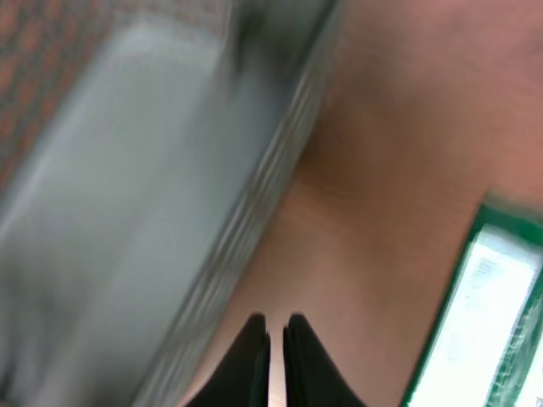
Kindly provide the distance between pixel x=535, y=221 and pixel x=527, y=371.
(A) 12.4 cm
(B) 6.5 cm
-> (A) 12.4 cm
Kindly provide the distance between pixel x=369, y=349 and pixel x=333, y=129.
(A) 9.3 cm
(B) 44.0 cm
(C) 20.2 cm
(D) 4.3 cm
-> (C) 20.2 cm
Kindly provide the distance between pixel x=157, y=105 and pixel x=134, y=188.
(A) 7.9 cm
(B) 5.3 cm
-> (A) 7.9 cm
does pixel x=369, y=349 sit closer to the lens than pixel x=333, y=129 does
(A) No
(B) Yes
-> (B) Yes
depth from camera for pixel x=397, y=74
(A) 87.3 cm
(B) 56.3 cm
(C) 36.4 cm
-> (C) 36.4 cm
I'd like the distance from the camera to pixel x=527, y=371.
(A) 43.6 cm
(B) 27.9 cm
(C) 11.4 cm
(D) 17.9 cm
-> (B) 27.9 cm
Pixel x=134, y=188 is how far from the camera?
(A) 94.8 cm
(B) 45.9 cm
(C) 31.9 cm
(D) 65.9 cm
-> (C) 31.9 cm
